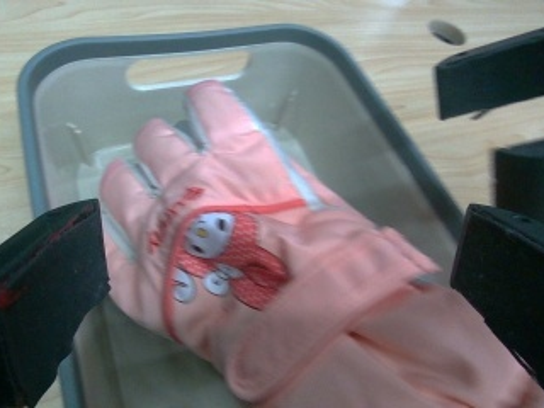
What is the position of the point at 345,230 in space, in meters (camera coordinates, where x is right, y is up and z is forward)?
(0.027, -0.010, 0.138)

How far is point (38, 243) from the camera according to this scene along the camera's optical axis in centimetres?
6.6

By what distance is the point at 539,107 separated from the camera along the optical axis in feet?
1.425

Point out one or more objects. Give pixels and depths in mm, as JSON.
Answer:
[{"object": "bin", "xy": [45, 77], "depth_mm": 187}, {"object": "gloves", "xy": [259, 262], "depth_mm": 139}]

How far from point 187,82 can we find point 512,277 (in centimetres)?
22.3

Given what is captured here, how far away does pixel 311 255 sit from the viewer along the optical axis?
13.3 centimetres

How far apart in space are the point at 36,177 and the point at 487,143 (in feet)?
1.276

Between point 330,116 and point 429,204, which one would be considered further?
point 330,116

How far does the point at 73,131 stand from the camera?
22.5 centimetres

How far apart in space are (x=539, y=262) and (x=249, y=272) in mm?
94

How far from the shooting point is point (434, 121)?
376 mm

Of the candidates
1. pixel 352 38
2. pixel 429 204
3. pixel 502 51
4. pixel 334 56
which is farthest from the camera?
pixel 352 38

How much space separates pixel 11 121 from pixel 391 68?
0.363 m

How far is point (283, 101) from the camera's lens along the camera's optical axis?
293 mm

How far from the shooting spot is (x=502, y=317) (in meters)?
0.081

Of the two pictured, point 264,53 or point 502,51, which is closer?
point 502,51

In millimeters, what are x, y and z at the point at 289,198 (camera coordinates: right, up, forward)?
(7, 2, 148)

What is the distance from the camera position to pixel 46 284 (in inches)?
2.59
